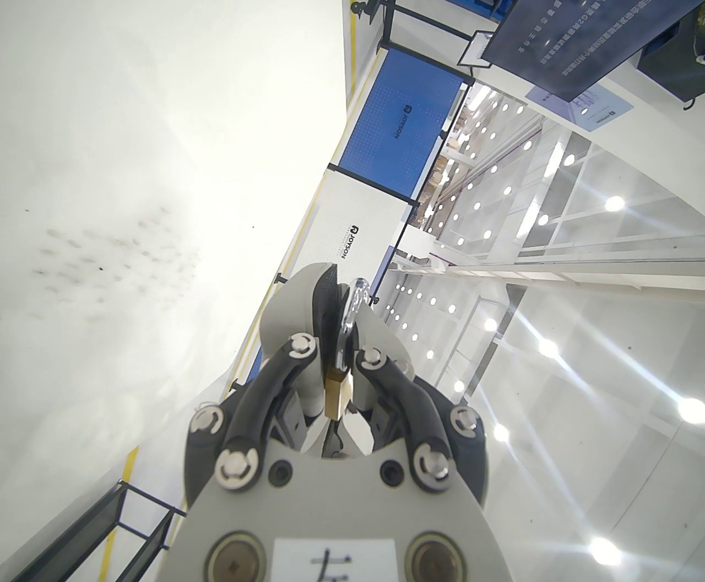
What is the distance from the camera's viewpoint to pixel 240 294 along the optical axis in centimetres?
42.2

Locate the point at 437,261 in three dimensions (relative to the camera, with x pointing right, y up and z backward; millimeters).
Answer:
(2001, 639, -5558)

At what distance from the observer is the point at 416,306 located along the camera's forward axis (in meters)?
6.674

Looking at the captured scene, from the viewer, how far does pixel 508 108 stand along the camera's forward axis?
3753 mm

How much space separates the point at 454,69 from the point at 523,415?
478.4 cm

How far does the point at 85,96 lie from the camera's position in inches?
4.16

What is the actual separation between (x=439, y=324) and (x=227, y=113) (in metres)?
6.177

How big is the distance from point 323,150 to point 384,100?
3147 mm

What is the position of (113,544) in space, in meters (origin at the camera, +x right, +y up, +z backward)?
(-2.017, -2.223, -2.032)

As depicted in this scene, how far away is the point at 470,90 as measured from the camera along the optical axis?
9.379 feet

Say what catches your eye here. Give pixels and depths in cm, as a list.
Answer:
- silver shackle (353, 307): 11.9 cm

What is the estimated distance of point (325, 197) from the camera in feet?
10.106

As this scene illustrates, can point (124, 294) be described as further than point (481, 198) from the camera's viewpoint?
No

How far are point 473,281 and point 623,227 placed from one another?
8.249ft

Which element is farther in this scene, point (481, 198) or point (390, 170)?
point (481, 198)

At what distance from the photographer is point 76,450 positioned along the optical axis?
0.676 ft

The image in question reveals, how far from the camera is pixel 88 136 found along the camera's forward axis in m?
0.116

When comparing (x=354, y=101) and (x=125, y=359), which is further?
(x=354, y=101)
